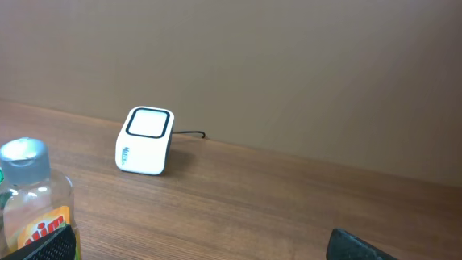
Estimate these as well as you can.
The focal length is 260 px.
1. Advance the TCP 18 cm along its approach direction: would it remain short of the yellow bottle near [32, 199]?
no
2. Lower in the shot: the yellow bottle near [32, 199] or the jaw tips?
the jaw tips
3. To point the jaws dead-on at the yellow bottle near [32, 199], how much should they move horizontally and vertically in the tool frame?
left by 12.8 cm, down by 4.8 cm
